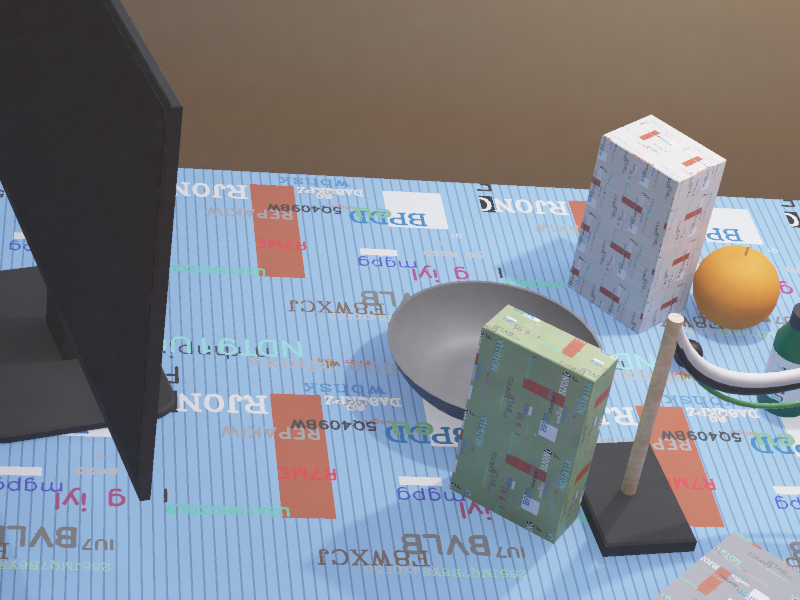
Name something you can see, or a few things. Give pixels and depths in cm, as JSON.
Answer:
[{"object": "box", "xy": [531, 422], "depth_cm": 150.4}]

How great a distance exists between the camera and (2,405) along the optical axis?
1.58m

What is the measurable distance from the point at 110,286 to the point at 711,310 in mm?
624

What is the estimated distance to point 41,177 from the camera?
1.57 metres

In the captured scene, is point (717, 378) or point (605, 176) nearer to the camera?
point (717, 378)

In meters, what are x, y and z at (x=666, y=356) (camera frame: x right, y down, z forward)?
(0.206, 0.044, 1.503)

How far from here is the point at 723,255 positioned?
1793 millimetres

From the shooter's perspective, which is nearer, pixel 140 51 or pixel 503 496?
pixel 140 51

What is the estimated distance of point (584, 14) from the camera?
201.2 cm

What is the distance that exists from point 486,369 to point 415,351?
0.20 metres

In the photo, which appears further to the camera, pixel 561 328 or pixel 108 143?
pixel 561 328

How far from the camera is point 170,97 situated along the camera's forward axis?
1233mm

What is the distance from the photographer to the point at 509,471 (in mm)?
1540

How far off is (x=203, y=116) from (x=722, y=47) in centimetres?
55.1

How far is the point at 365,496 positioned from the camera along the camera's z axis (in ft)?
5.14

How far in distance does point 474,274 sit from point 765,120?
0.46 meters

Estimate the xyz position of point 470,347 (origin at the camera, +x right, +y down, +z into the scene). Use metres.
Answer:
(0.063, 0.042, 1.735)

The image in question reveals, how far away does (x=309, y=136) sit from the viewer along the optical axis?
206.3cm
